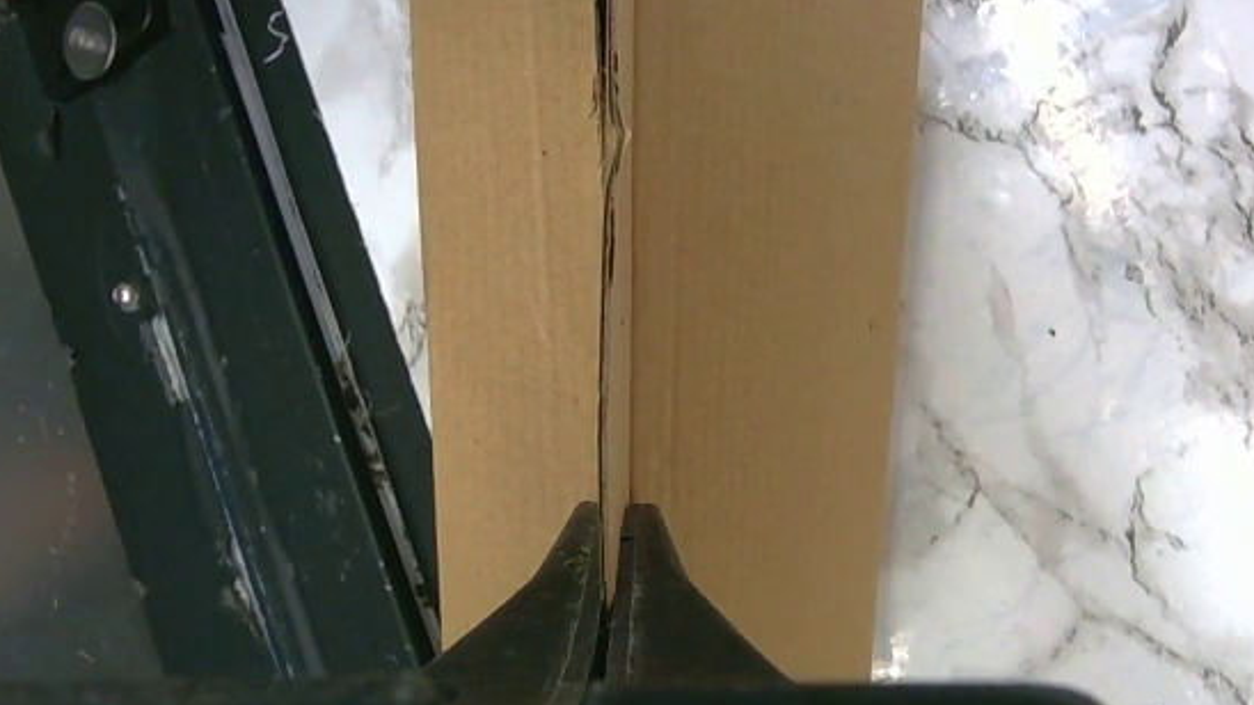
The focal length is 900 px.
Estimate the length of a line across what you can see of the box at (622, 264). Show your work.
Actual span ≈ 9.6 cm
Edge pixels: (426, 264), (900, 264)
Span in the image = 900 - 426 = 474 px
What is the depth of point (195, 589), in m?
0.352
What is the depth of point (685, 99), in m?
0.143
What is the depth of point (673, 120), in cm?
14.2
